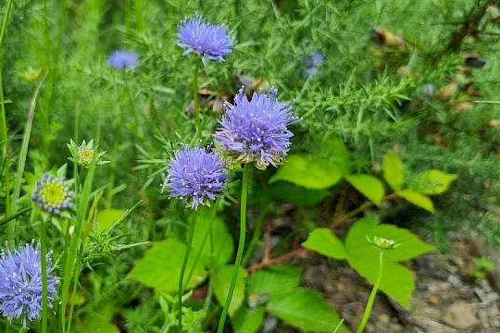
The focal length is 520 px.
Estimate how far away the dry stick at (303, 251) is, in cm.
26.4
